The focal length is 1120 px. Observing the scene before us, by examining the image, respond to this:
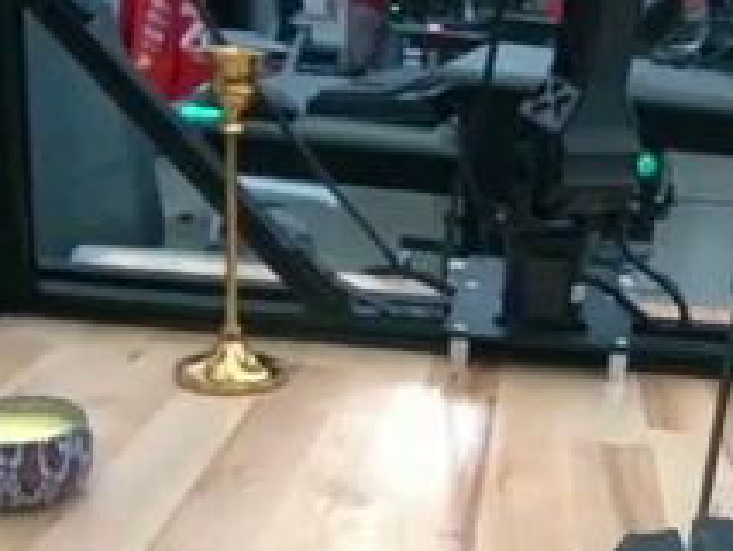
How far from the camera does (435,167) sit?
51.09 inches

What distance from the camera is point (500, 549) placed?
501 mm

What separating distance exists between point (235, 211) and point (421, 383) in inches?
6.05

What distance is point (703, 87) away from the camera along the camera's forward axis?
4.109ft

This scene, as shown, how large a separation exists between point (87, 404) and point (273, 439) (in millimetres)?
113

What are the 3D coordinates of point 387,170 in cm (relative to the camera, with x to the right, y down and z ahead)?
(3.0, -11.8, 131.1)

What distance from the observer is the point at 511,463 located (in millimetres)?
591

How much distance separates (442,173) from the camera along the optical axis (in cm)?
129.9

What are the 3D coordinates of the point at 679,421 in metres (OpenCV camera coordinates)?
(0.191, 0.089, 0.659)

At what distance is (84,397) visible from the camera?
0.671 metres

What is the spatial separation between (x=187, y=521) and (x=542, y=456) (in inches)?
7.58

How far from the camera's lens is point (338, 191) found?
1.259 meters

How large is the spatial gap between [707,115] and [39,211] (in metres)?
0.715

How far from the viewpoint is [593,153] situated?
0.700m

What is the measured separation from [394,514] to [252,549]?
0.071 meters

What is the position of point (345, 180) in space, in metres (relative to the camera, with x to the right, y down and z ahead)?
(-0.017, -0.106, 1.323)

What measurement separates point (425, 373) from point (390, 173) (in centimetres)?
61.1

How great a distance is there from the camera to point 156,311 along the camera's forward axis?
0.803m
